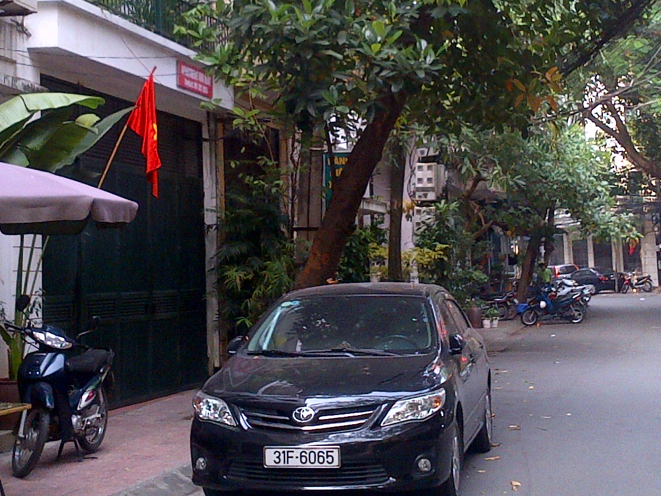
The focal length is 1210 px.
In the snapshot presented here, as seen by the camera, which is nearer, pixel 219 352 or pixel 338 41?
pixel 338 41

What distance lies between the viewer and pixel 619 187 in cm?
4429

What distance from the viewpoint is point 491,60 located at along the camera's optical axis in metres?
14.1

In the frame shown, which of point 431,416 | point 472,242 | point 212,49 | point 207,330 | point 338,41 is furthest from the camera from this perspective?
point 472,242

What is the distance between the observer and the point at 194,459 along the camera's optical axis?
884cm

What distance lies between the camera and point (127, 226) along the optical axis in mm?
15587

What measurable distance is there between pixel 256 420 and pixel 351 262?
12236mm

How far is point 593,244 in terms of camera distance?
63.8 meters

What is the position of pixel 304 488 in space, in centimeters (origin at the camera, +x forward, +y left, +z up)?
(838, 18, -162)

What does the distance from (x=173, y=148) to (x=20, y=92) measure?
17.8ft

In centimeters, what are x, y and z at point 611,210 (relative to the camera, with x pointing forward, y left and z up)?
(4091, -946, 128)

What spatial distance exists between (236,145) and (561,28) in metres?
7.83

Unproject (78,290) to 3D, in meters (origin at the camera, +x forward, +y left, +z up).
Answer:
(14.45, 3.00, -0.50)

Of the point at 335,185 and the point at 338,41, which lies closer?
the point at 338,41

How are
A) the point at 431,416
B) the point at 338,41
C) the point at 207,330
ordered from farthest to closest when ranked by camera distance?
the point at 207,330, the point at 338,41, the point at 431,416

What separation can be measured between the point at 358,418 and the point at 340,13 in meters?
5.19

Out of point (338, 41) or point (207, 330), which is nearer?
point (338, 41)

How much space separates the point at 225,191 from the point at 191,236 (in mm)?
1744

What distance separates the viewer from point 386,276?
23.9 m

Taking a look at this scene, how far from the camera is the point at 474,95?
48.0 feet

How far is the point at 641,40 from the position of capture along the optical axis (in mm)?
29905

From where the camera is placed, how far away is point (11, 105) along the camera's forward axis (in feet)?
33.6

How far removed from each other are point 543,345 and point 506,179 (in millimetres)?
5248
